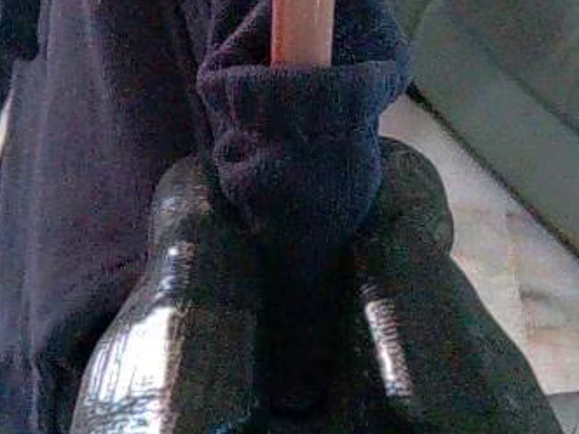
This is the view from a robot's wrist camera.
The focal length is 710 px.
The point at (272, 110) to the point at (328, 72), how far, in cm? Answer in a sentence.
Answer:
The distance from the point at (272, 110) to the point at (328, 72) is 0.6 centimetres.
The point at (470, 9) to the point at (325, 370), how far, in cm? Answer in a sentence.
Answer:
The distance from the point at (470, 9) to the point at (325, 370) is 105.5 centimetres.
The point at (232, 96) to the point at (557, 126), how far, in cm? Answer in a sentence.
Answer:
The distance from the point at (232, 96) to the point at (557, 126) is 104.5 centimetres.
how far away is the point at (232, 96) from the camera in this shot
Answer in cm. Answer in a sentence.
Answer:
The depth of the point at (232, 96) is 6.8 centimetres.
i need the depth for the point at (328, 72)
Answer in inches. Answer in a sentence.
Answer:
Seen from the camera, the point at (328, 72) lies at a depth of 2.6 inches.
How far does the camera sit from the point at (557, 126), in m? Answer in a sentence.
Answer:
The range from the camera to the point at (557, 126) is 1.032 metres.
